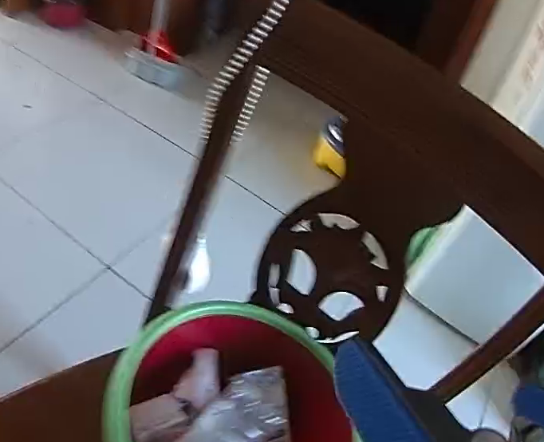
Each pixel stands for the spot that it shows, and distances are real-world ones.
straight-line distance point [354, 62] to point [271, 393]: 0.337 metres
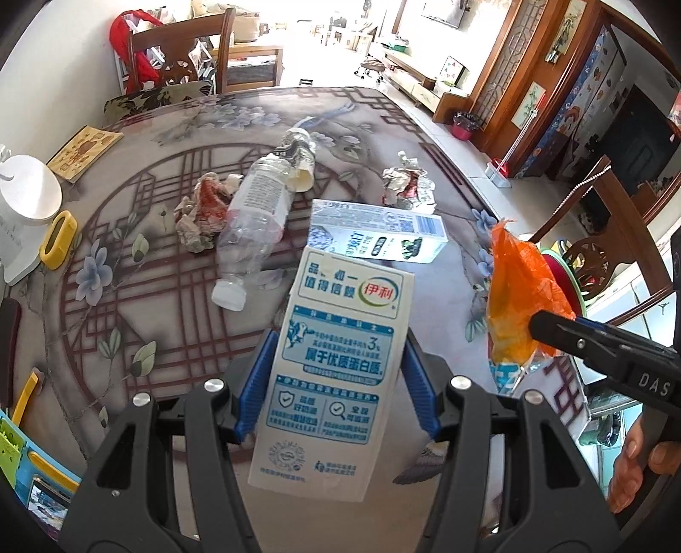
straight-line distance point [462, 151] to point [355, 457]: 2.498 metres
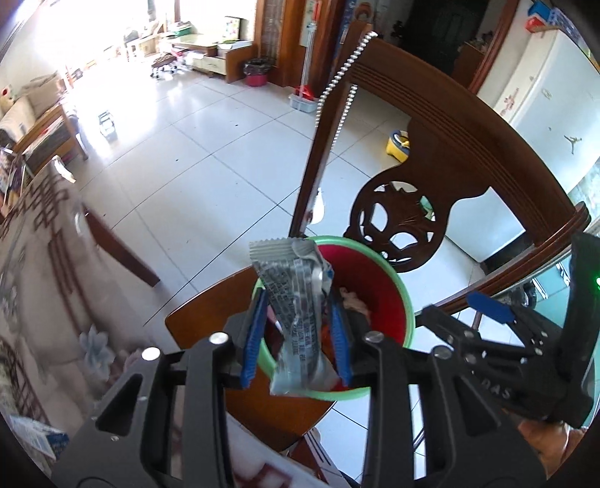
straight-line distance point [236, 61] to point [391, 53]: 2.242 metres
